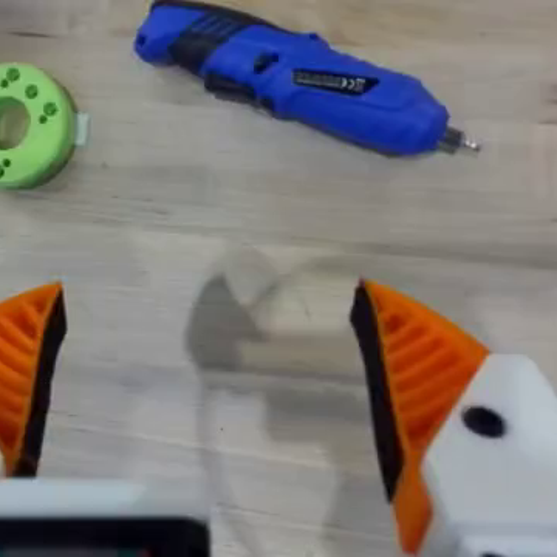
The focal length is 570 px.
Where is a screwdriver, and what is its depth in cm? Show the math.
Location: (300, 81)
Edges: (298, 119), (326, 41)
Apparent span = √((326 − 298)² + (119 − 41)²) = 83 px
True span ≈ 5.1 cm
Depth = focal length × true span ÷ apparent span = 570 × 5.1 ÷ 83 = 35.0 cm
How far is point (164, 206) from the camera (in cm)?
39.9
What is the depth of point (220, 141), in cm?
39.4
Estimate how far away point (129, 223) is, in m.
0.403
